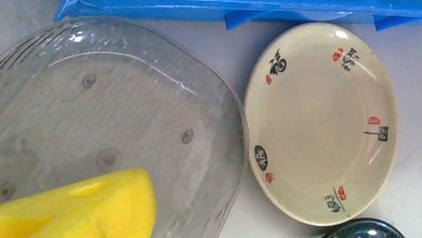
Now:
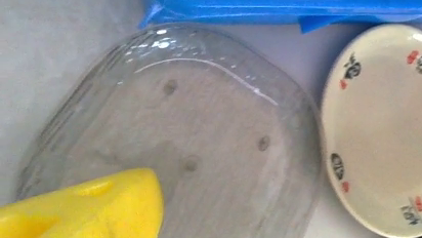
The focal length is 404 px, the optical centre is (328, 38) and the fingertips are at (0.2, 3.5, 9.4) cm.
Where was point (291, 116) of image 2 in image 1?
[215, 110]
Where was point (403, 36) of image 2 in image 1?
[328, 34]
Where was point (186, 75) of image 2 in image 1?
[106, 69]
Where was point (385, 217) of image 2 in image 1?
[308, 206]
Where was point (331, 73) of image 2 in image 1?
[256, 68]
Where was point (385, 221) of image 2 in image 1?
[308, 209]
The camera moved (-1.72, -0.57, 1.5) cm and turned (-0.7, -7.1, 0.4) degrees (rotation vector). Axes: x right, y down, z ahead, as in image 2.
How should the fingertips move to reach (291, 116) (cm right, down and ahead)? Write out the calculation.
Same point in image 1: (215, 110)
Lens distortion: small
With the camera's turn undone = (215, 110) rotated by (0.7, 7.1, -0.4) degrees = (268, 104)
Shift in x = 268 - 291 = -23 px
Pixels from centre = 268 - 328 = -60 px
Depth = (focal length * move right - pixels from centre * move ahead) / shift = (404 * (-1.72) - (-60) * 1.5) / (-23) = (-694.88 - (-90)) / (-23) = -604.88 / (-23) = 26.3 cm
Right of the camera = (x - centre x) * depth / focal length = (291 - 328) * 26.3 / 404 = -2.4 cm
Down from the camera = (y - centre y) * depth / focal length = (116 - 38) * 26.3 / 404 = 5.1 cm
Offset = (right, down, depth) - fingertips = (-2.4, 5.1, 26.3) - (0.2, 3.5, 9.4) = (-2.6, 1.6, 16.9) cm
Would closing now pinch that exact spot? no
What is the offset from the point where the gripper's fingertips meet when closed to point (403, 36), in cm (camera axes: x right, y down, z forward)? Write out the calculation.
Same point in image 1: (328, 34)
Lens distortion: small
With the camera's turn undone = (328, 34) rotated by (0.7, 7.1, -0.4) degrees = (378, 29)
Shift in x = 378 - 403 = -25 px
Pixels from centre = 378 - 328 = 50 px
Depth = (focal length * move right - pixels from centre * move ahead) / shift = (404 * (-1.72) - 50 * 1.5) / (-25) = (-694.88 - 75) / (-25) = -769.88 / (-25) = 30.8 cm
Right of the camera = (x - centre x) * depth / focal length = (403 - 328) * 30.8 / 404 = 5.7 cm
Down from the camera = (y - centre y) * depth / focal length = (36 - 38) * 30.8 / 404 = -0.2 cm
Offset = (right, down, depth) - fingertips = (5.7, -0.2, 30.8) - (0.2, 3.5, 9.4) = (5.5, -3.7, 21.4) cm
Would closing now pinch that exact spot? no
